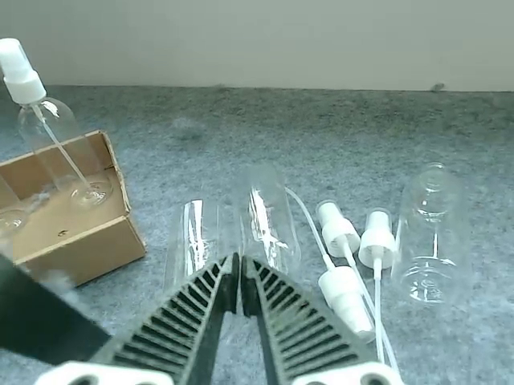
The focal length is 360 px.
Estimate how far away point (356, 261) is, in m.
0.244
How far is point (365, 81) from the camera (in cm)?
42.4
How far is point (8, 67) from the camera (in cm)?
24.7
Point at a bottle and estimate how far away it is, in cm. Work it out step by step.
Location: (49, 128)
Edge pixels: (24, 138), (69, 109)
Size in pixels = √((69 − 24)² + (138 − 109)²) = 54 px
Real size ≈ 4.0 cm
Depth = focal length × real size / size in pixels = 360 × 4.0 / 54 = 26.7 cm
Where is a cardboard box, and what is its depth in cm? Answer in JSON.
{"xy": [84, 244], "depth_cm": 24.2}
